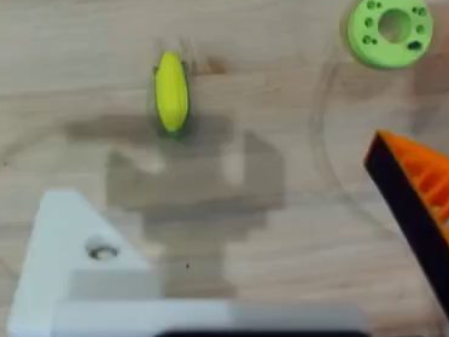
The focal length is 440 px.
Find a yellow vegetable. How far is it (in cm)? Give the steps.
Position in the image: (170, 94)
Endpoints: (155, 94), (190, 94)
Apparent size = 190 − 155 = 35 px
True size ≈ 3.7 cm
Distance from the camera = focal length × true size ÷ apparent size = 440 × 3.7 ÷ 35 = 46.5 cm
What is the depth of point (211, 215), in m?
0.484
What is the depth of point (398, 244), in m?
0.492
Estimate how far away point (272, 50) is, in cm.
50.8
